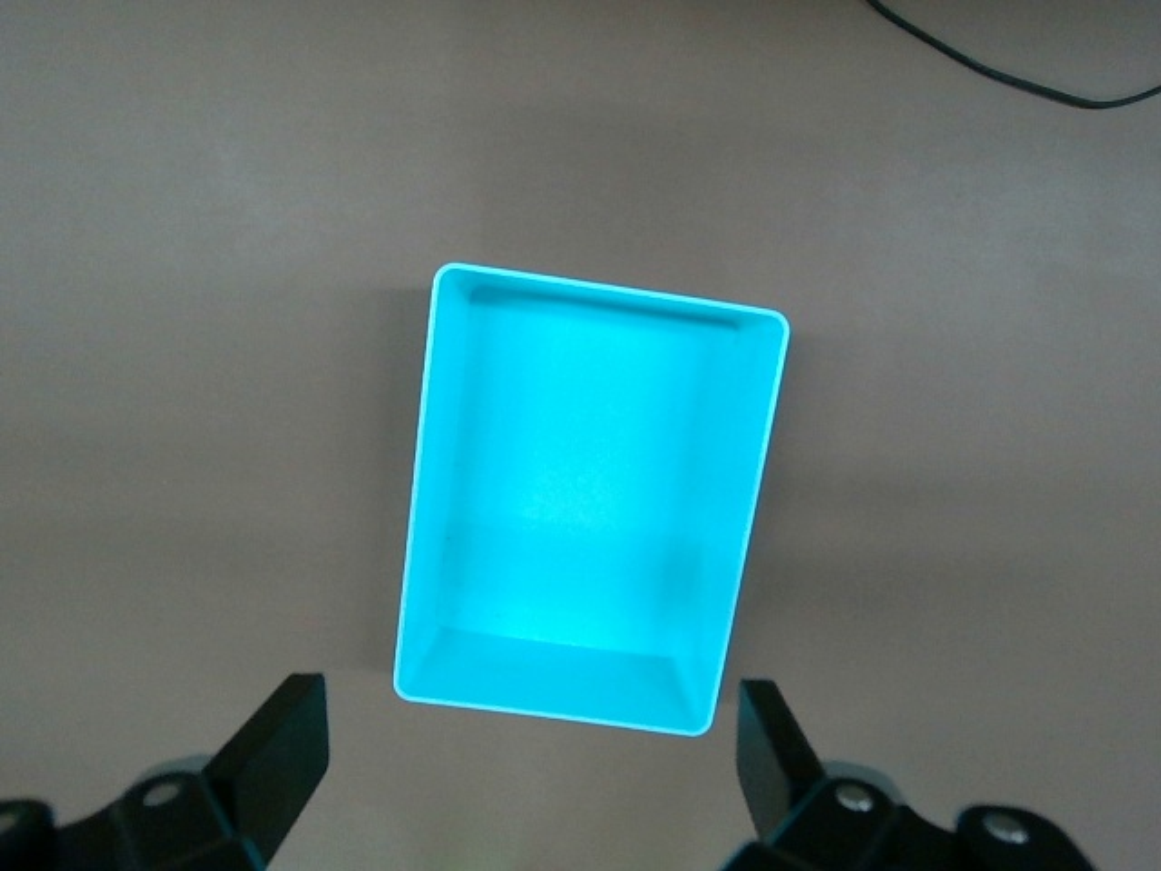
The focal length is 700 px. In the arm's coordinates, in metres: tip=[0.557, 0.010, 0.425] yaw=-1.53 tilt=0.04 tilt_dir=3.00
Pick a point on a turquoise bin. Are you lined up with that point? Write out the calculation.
Turquoise bin: at (599, 416)
Where the gripper would land: (570, 430)
Gap right in the picture ≈ 0.023 m
Gap up in the picture ≈ 0.011 m
Picture right, in the arm's axes = (cos(yaw), sin(yaw)) = (cos(-1.53), sin(-1.53)) = (0.041, -0.999)
Picture up, in the arm's axes = (-sin(yaw), cos(yaw)) = (0.999, 0.041)
Move = gap right × picture right + gap up × picture up = 0.023 × (0.041, -0.999) + 0.011 × (0.999, 0.041) = (0.012, -0.023) m
Goal = tip + move = (0.557, 0.010) + (0.012, -0.023) = (0.569, -0.013) m
Length of the move = √(0.012² + (-0.023)²) = 0.026 m
Lined up (within 0.02 m)? 0.026 ≥ 0.02, so no
